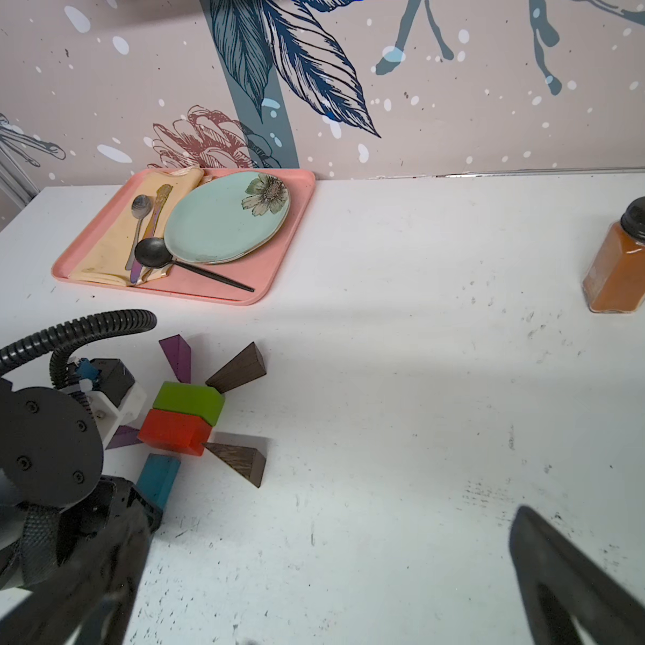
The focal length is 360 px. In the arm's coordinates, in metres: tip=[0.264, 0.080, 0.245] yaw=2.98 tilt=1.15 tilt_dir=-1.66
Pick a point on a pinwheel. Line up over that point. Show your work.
Pinwheel: pixel (186, 415)
Spot straight below the gripper: (378, 596)
Error right in the picture ≈ -0.180 m
Error up in the picture ≈ 0.134 m
Picture right, in the arm's axes = (cos(yaw), sin(yaw)) = (cos(2.98), sin(2.98)) = (-0.987, 0.161)
Picture up, in the arm's axes = (-sin(yaw), cos(yaw)) = (-0.161, -0.987)
Move = error right * picture right + error up * picture up = -0.180 * (-0.987, 0.161) + 0.134 * (-0.161, -0.987) = (0.156, -0.161) m
Target = tip + move = (0.264, 0.080) + (0.156, -0.161) = (0.420, -0.081) m
Length of the move = sqrt(0.156^2 + (-0.161)^2) = 0.224 m
Lined up to begin with (within 0.02 m)? 0.224 >= 0.02, so no
